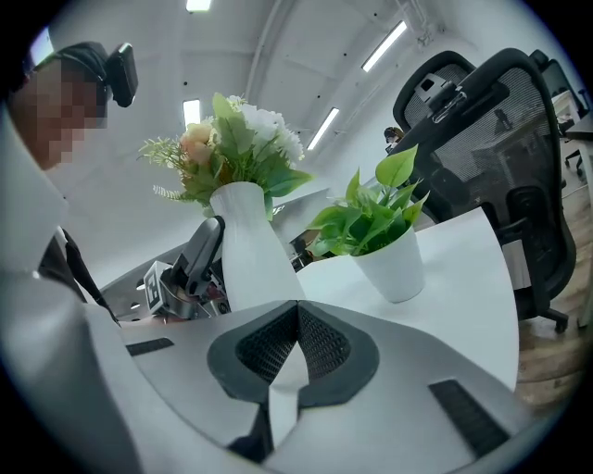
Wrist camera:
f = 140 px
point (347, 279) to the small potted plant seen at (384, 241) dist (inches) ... 9.3
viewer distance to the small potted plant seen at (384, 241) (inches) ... 6.7
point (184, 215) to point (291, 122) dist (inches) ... 132.2
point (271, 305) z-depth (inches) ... 3.6
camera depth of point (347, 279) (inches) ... 14.7
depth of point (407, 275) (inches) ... 6.2
